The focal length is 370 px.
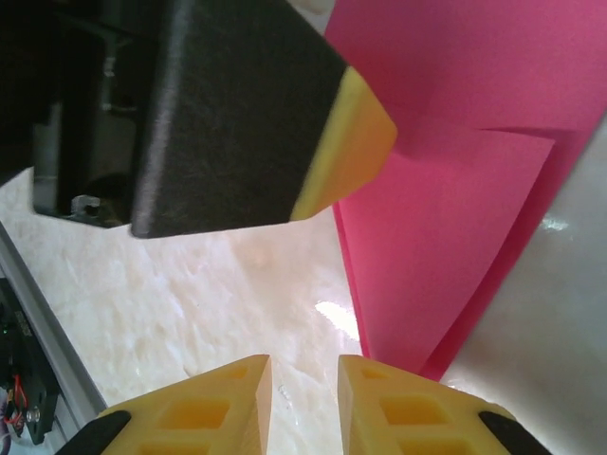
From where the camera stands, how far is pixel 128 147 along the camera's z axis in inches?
2.84

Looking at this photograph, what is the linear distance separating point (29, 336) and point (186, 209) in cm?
38.7

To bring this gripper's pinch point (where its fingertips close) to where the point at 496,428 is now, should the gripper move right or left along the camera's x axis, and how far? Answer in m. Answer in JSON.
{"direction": "right", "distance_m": 0.030}

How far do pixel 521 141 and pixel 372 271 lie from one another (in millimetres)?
60

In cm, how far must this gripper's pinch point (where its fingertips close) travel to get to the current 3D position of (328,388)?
5.4

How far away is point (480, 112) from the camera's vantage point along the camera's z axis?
0.107 m

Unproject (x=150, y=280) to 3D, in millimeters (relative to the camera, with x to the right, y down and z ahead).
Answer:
(-92, 29, 223)

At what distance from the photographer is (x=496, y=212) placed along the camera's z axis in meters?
0.105

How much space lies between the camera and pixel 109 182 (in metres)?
0.074

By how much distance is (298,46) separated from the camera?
2.53 inches

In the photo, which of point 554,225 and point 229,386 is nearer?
point 229,386

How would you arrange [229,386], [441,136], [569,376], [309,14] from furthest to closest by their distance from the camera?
[309,14]
[441,136]
[569,376]
[229,386]

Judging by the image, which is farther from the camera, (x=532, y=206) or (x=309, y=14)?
(x=309, y=14)

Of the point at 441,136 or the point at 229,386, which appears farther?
the point at 441,136

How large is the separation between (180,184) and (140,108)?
16mm

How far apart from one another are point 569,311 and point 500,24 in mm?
80

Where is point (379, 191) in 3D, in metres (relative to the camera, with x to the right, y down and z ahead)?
(0.026, -0.014, 0.128)

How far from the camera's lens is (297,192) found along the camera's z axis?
0.267 feet

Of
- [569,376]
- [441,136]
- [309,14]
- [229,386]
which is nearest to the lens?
[229,386]

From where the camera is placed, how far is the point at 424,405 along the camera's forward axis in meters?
0.070

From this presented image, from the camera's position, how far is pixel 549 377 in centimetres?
9.7

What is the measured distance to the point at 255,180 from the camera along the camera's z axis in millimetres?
74

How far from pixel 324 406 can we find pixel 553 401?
7.7 centimetres

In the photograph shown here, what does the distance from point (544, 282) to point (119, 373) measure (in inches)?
10.03

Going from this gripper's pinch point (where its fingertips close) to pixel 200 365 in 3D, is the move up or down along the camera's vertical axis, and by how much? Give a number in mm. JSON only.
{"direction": "down", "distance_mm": 34}

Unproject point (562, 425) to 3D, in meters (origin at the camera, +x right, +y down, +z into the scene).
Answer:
(0.067, 0.050, 0.095)

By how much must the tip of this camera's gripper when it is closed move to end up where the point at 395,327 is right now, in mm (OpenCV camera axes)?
(30, -3, 31)
